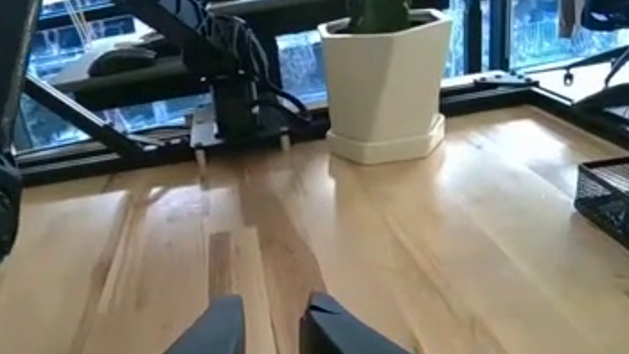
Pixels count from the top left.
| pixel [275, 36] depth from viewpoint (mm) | 1169 |
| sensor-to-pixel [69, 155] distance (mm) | 779 |
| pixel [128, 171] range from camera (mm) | 760 |
